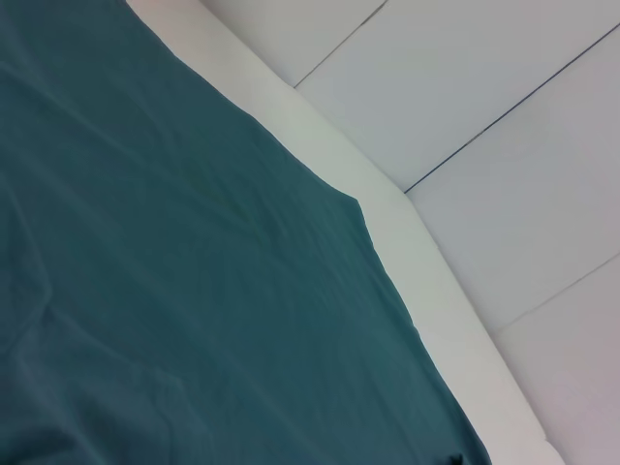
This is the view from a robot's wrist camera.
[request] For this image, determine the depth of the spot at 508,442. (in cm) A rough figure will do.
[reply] 69 cm
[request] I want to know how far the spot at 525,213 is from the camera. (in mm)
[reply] 1074 mm
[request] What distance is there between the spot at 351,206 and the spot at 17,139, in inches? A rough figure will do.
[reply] 20 in
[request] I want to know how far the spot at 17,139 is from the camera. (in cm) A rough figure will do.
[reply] 31 cm
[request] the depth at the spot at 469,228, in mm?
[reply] 1136 mm
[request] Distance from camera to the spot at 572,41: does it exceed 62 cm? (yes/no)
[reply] yes
